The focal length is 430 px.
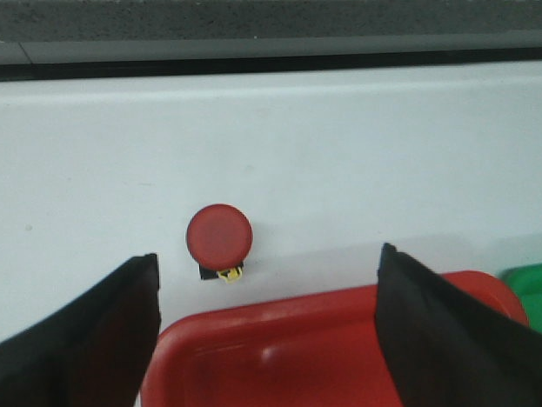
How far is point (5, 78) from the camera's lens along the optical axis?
13.29 inches

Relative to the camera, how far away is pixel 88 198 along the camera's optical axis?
32.1 centimetres

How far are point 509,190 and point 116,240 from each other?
0.325 m

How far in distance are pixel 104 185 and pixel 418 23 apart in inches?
10.52

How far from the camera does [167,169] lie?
336mm

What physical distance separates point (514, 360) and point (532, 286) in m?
0.311

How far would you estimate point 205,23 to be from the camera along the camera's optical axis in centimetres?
29.0

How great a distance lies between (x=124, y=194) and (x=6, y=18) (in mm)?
137

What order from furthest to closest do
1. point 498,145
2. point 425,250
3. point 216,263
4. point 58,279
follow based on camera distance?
1. point 498,145
2. point 425,250
3. point 58,279
4. point 216,263

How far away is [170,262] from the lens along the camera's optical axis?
0.317 meters

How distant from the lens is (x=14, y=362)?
0.216 ft

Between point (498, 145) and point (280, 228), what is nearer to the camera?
point (280, 228)

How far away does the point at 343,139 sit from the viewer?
14.35 inches

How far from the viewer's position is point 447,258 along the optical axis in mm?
344

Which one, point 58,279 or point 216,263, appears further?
point 58,279

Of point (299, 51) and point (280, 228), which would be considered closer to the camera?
point (280, 228)

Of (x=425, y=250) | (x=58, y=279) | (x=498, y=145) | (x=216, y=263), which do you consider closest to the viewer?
(x=216, y=263)

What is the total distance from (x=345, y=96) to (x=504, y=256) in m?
0.185

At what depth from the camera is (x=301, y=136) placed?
0.360 meters

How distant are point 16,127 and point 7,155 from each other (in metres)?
0.023

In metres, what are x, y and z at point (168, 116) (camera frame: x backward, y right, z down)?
(-0.348, -0.084, -0.072)

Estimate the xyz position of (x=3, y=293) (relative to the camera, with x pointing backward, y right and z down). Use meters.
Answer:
(-0.297, -0.183, 0.061)

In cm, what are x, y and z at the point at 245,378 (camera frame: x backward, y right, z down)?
(-30.1, -1.7, 12.0)
